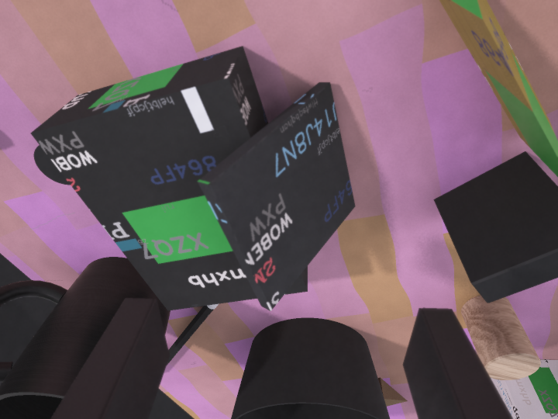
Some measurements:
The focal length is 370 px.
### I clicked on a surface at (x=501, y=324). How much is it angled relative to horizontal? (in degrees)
90°

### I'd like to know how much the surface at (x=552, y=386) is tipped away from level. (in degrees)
90°

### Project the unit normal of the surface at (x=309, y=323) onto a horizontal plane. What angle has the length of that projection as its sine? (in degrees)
82°

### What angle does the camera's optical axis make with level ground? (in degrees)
51°

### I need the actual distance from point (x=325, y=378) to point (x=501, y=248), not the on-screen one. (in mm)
132 mm

